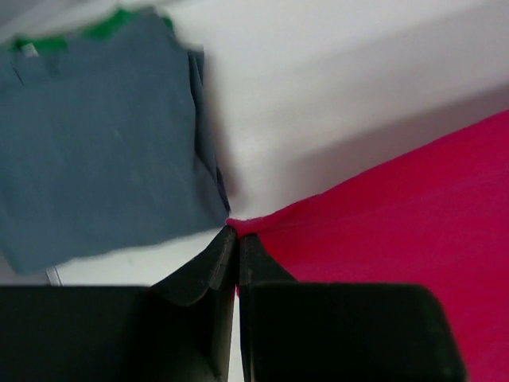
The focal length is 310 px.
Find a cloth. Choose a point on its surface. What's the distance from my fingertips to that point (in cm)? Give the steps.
Where the fingertips would meet: at (239, 231), depth ≈ 14.9 cm
Cloth: at (110, 169), depth ≈ 28.3 cm
Forward = object depth − fingertip depth = 28.3 − 14.9 = 13.4 cm
Right of the fingertips ≈ -12.4 cm
Down from the fingertips ≈ -4.1 cm
Straight-line distance = √(forward² + right² + down²) = √(13.4² + (-12.4)² + (-4.1)²) = 18.7 cm
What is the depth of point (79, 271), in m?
0.381
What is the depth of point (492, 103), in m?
0.295
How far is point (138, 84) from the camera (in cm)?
26.5
